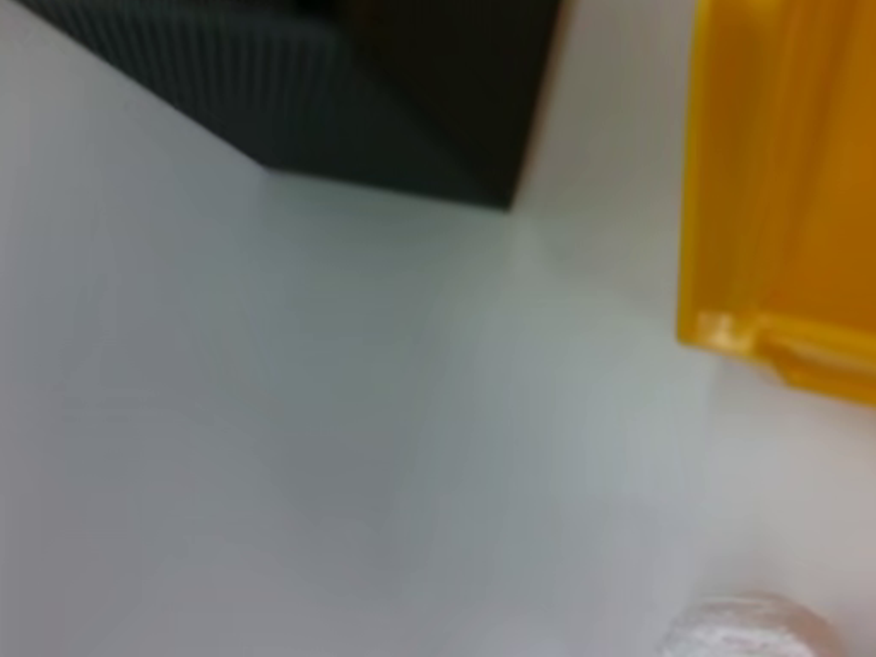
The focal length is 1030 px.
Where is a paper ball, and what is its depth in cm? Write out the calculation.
Position in the image: (746, 632)
Edges: (673, 625), (830, 625)
Span in the image = 830 - 673 = 157 px
True span ~ 3.3 cm
Depth = focal length * true span / span in the image = 1030 * 3.3 / 157 = 21.6 cm
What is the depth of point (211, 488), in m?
0.264
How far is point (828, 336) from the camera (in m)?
0.174
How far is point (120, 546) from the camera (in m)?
0.266
